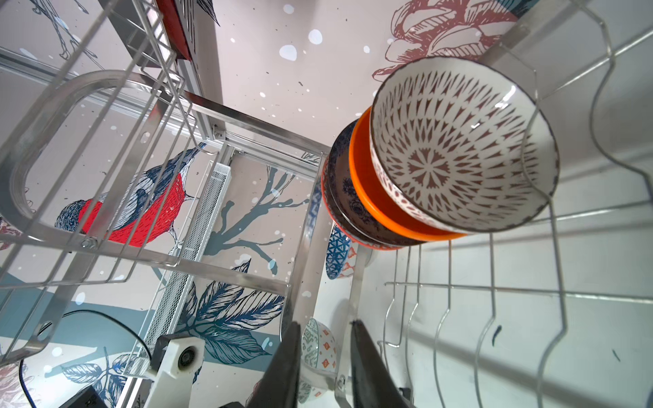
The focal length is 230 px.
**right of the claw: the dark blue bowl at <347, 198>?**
Yes

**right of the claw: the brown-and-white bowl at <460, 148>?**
Yes

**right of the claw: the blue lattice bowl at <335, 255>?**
Yes

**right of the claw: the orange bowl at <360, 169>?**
Yes

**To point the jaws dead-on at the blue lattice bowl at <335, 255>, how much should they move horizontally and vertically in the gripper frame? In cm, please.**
2.3 cm right, 20.9 cm down

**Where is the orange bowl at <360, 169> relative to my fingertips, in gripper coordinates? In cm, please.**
2.7 cm right, 3.3 cm up, 9.1 cm forward

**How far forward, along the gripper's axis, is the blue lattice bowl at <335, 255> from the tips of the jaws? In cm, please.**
30.1 cm

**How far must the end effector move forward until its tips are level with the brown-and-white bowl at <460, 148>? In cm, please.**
11.6 cm

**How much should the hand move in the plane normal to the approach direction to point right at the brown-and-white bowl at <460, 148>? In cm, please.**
10.8 cm right, 4.1 cm up

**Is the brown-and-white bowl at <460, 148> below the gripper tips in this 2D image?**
No

